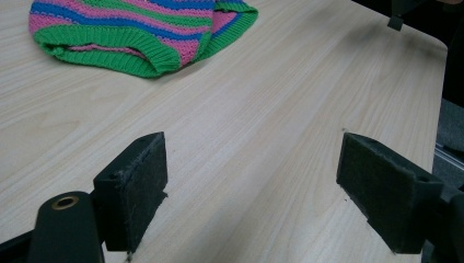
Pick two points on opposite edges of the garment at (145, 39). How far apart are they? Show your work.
Physical size ≈ 18.5 cm
Opposite edges: (34, 39), (235, 39)
Apparent size = 235 - 34 = 201 px
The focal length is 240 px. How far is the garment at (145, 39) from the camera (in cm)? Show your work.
Distance from the camera = focal length × physical size / apparent size = 240 × 18.5 / 201 = 22.1 cm
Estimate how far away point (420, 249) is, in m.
0.067
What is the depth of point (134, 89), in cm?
19.7
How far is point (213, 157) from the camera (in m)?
0.171
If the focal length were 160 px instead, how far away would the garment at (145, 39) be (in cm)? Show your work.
Distance from the camera = focal length × physical size / apparent size = 160 × 18.5 / 201 = 14.7 cm
